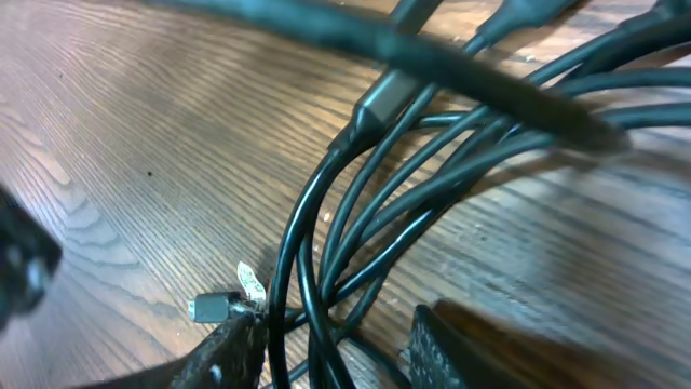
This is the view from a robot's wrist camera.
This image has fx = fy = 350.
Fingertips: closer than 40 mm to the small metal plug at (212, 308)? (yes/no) no
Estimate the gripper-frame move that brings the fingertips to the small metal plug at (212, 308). left: 56 mm, down: 36 mm and forward: 43 mm
